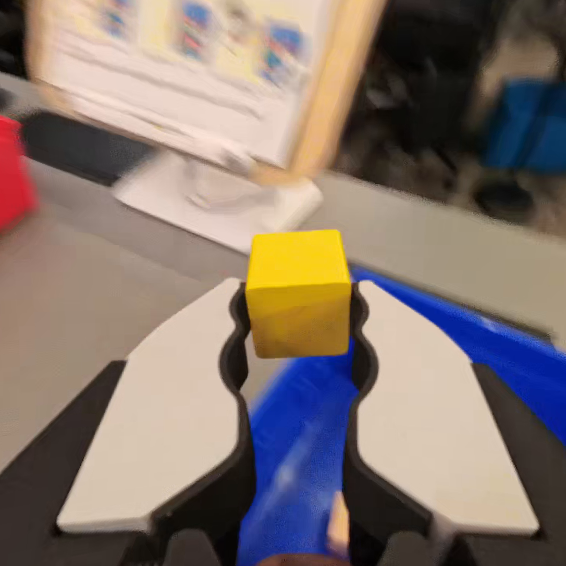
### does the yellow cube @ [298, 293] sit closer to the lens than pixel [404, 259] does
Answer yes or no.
yes

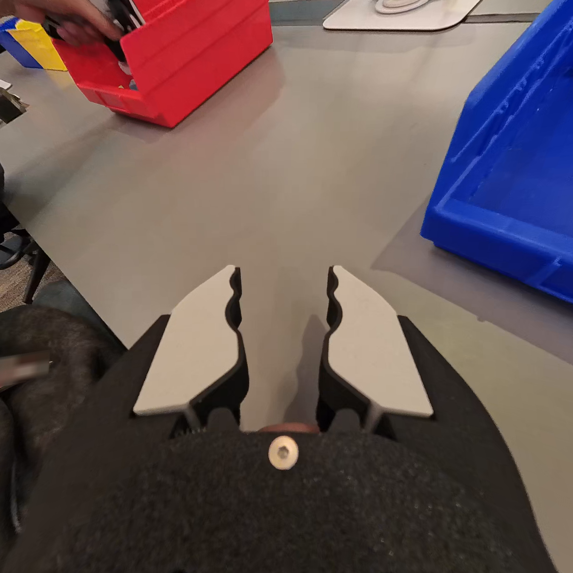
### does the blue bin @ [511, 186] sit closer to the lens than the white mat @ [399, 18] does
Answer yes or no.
yes

